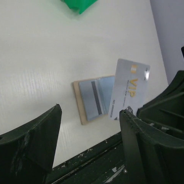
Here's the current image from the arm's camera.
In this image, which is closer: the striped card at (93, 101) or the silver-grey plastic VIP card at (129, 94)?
The silver-grey plastic VIP card.
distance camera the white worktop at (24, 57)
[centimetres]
28.5 centimetres.
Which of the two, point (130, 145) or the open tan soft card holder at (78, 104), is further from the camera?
The open tan soft card holder at (78, 104).
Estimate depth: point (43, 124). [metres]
0.105 metres.
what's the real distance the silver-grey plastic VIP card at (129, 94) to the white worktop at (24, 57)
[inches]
8.1 inches.
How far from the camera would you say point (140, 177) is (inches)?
3.2 inches.
